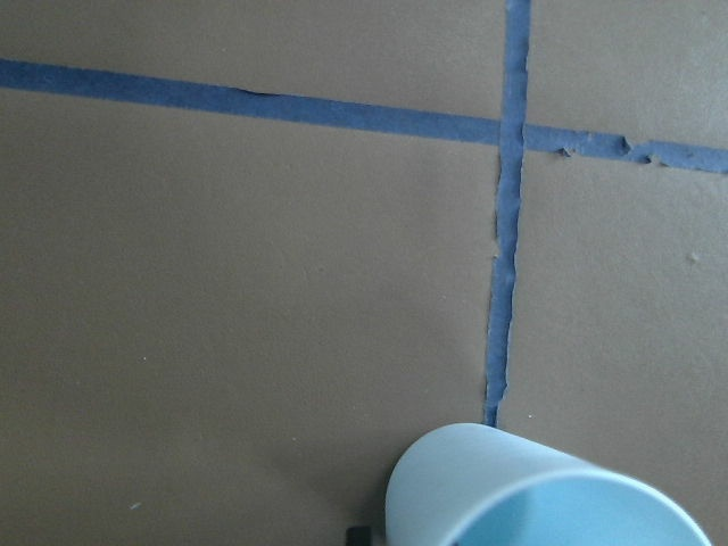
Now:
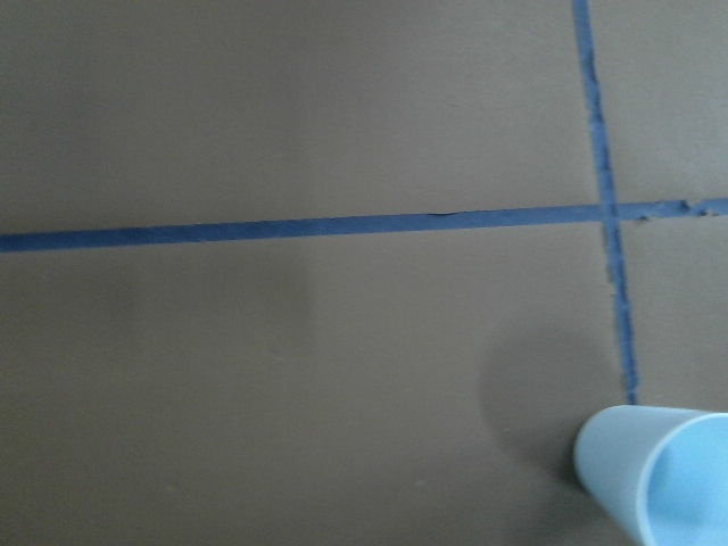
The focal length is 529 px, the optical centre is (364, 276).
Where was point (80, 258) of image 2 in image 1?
out of view
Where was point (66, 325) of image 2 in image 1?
out of view
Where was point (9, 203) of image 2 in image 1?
out of view
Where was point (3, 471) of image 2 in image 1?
out of view
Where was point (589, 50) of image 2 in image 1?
out of view
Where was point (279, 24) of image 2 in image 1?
out of view
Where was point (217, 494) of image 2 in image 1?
out of view
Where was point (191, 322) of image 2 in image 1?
out of view
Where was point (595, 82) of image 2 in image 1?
out of view
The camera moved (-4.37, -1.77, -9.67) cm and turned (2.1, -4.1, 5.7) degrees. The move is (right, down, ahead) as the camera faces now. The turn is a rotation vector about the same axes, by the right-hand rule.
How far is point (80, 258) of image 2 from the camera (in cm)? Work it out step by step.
In image 1: out of view, so can't triangulate
Depth by eye ~ 27.9 cm
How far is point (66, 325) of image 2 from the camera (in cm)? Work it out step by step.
In image 1: out of view, so can't triangulate
Depth by eye ~ 27.6 cm
